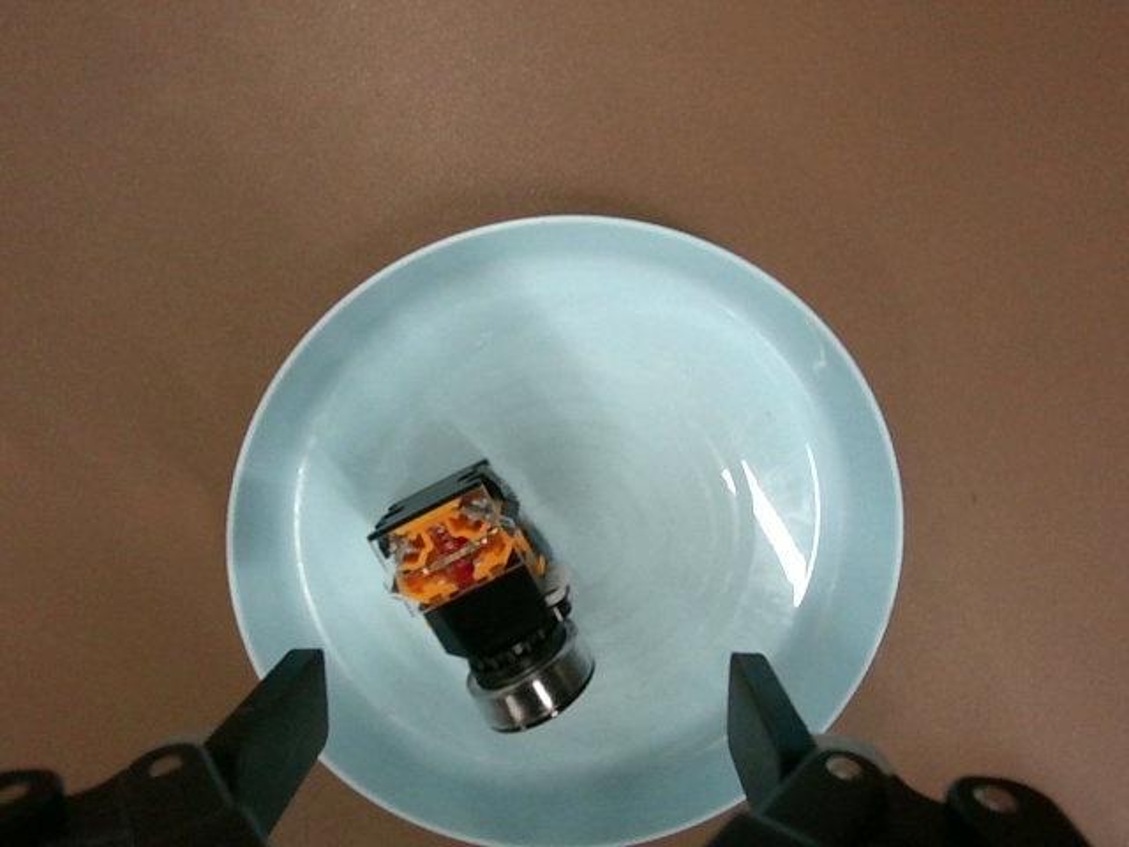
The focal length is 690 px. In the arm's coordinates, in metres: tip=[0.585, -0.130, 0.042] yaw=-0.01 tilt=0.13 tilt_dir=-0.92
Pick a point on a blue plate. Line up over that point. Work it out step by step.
Blue plate: at (584, 316)
Spot straight below the gripper: (526, 656)
Gap right in the picture ≈ 0.019 m
Gap up in the picture ≈ 0.087 m
Picture right, in the arm's axes = (cos(yaw), sin(yaw)) = (cos(-0.01), sin(-0.01)) = (1.000, -0.010)
Picture up, in the arm's axes = (-sin(yaw), cos(yaw)) = (0.010, 1.000)
Move = gap right · picture right + gap up · picture up = 0.019 · (1.000, -0.010) + 0.087 · (0.010, 1.000) = (0.020, 0.087) m
Target = tip + move = (0.585, -0.130) + (0.020, 0.087) = (0.605, -0.043) m
Length of the move = √(0.020² + 0.087²) = 0.089 m
Lined up to begin with (within 0.02 m)? 0.089 ≥ 0.02, so no
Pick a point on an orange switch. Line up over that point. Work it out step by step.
Orange switch: at (478, 592)
Spot straight below the gripper: (526, 656)
Gap right in the picture ≈ -0.012 m
Gap up in the picture ≈ 0.019 m
Picture right, in the arm's axes = (cos(yaw), sin(yaw)) = (cos(-0.01), sin(-0.01)) = (1.000, -0.010)
Picture up, in the arm's axes = (-sin(yaw), cos(yaw)) = (0.010, 1.000)
Move = gap right · picture right + gap up · picture up = -0.012 · (1.000, -0.010) + 0.019 · (0.010, 1.000) = (-0.012, 0.019) m
Target = tip + move = (0.585, -0.130) + (-0.012, 0.019) = (0.573, -0.111) m
Length of the move = √((-0.012)² + 0.019²) = 0.022 m
Lined up to begin with (within 0.02 m)? 0.022 ≥ 0.02, so no
